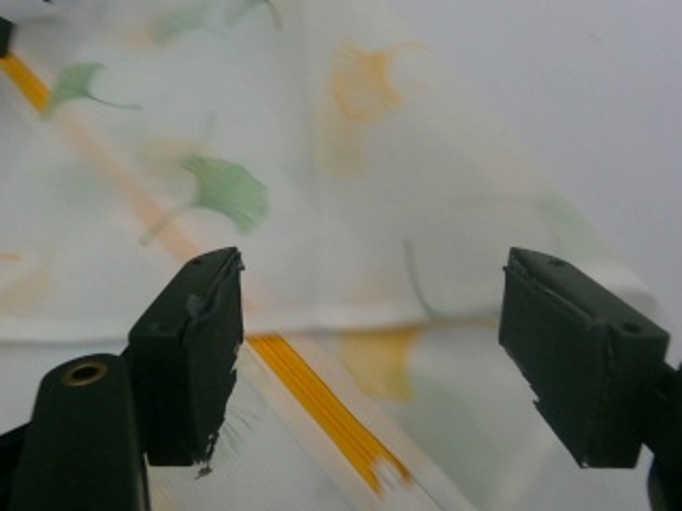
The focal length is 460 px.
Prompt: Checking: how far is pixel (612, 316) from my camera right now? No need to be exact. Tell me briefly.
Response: 7 centimetres from the camera.

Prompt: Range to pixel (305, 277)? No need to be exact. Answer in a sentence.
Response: I'd say 20 centimetres.

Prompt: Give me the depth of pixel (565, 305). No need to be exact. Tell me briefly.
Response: Maybe 8 centimetres.

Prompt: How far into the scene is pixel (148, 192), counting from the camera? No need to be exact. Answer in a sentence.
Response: Pixel (148, 192) sits about 23 centimetres away.

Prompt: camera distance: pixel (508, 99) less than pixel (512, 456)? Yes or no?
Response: No

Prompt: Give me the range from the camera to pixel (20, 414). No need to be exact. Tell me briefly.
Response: Estimated at 17 centimetres.

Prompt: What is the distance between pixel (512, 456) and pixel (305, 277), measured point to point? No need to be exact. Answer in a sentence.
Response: That's roughly 10 centimetres.

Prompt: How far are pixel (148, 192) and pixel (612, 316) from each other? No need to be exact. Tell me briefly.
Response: Just about 21 centimetres.

